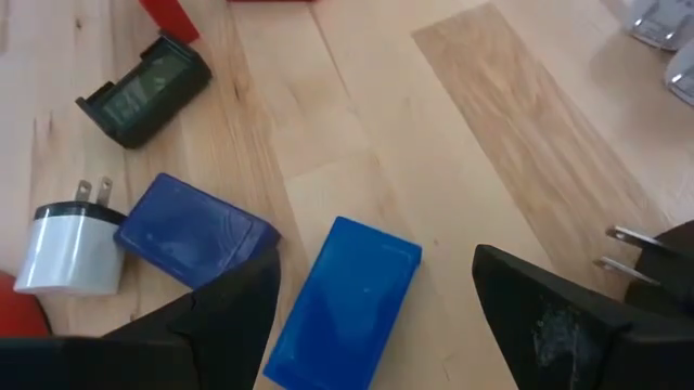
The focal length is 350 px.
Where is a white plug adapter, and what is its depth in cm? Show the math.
Location: (67, 247)
Endpoints: (68, 292), (72, 200)
Size in the image = sqrt((72 - 68)^2 + (292 - 200)^2) = 92 px
Physical size: about 3.6 cm
Depth = focal length * physical size / size in the image = 350 * 3.6 / 92 = 13.7 cm
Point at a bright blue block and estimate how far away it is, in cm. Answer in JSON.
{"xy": [345, 303], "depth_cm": 12.0}
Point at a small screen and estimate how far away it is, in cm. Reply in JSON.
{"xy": [146, 91], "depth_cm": 18.2}
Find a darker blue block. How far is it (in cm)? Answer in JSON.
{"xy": [193, 231], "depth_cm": 14.1}
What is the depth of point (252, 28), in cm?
20.6
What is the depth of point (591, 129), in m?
0.148
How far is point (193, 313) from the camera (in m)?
0.065
